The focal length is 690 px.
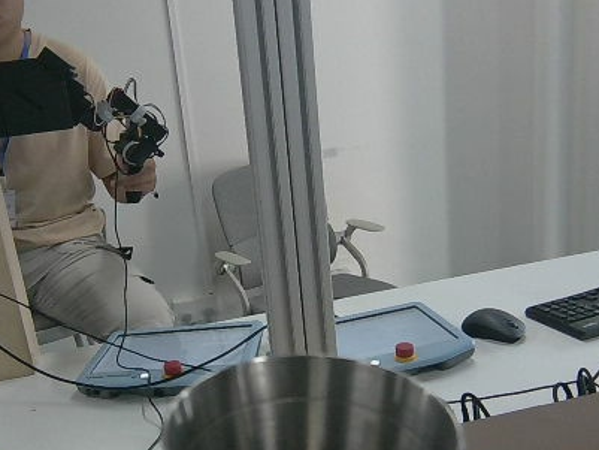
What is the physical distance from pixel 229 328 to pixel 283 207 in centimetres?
67.8

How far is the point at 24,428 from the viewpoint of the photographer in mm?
1034

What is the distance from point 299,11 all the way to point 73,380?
2.755ft

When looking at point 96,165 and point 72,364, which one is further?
point 96,165

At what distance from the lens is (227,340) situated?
3.957ft

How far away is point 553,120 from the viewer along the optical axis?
2.597m

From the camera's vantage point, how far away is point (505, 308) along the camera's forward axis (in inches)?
51.73

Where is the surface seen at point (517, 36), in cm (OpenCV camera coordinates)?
(81.1, -70.0, 271.8)

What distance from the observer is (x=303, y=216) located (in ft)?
2.069

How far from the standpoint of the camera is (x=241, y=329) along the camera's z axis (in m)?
1.246

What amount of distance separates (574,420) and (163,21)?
207.0 cm

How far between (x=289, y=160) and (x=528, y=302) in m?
0.868

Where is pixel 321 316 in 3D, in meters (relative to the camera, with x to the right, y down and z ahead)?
(0.021, 0.086, 0.656)

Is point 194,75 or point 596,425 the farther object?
point 194,75

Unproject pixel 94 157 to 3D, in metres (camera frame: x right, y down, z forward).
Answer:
(-0.502, -0.165, 1.690)

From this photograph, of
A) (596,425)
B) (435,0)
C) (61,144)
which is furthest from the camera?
(435,0)

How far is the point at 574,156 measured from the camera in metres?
2.610

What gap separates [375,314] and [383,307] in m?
0.094

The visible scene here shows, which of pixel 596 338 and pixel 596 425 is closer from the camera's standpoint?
pixel 596 425

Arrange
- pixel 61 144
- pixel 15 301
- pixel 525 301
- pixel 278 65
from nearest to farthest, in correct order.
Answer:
1. pixel 278 65
2. pixel 15 301
3. pixel 525 301
4. pixel 61 144

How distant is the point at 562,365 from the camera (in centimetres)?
108.2

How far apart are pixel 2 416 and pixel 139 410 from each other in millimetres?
234

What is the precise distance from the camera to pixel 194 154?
2.560m
